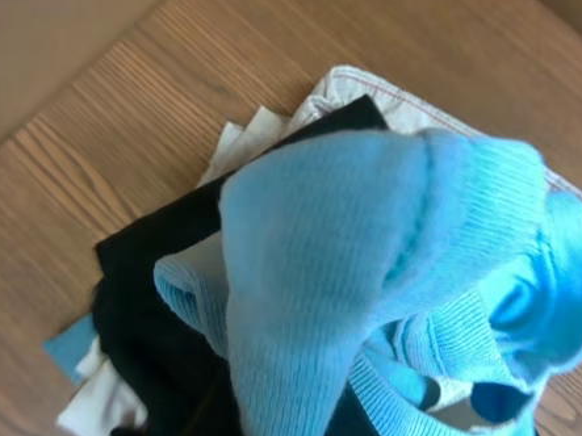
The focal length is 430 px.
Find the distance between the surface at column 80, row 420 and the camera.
23.8 centimeters, roughly.

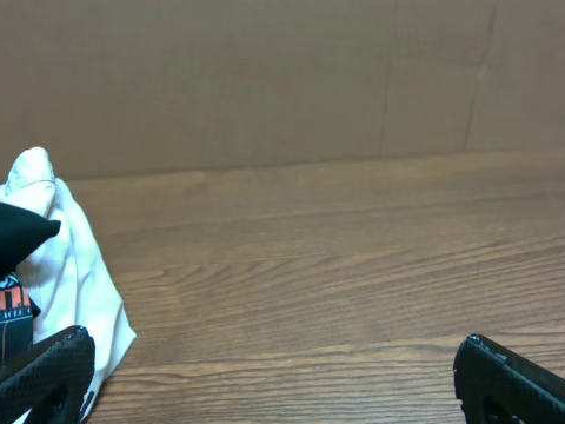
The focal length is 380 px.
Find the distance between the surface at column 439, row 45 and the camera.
55.4 centimeters, roughly.

